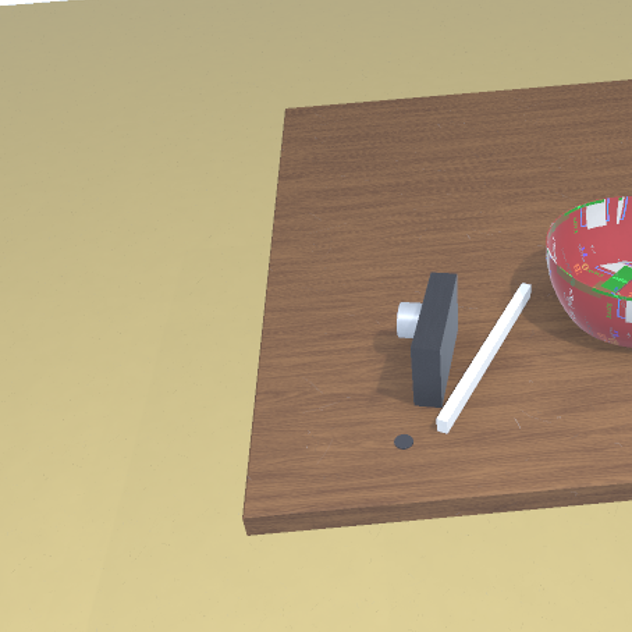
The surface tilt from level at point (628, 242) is 67°.
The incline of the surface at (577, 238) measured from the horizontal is 73°.
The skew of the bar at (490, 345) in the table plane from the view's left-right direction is 59°.
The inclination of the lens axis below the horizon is 37°.
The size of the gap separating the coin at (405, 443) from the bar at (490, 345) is 3 centimetres.
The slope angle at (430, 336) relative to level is 0°.
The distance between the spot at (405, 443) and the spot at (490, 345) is 16 centimetres.
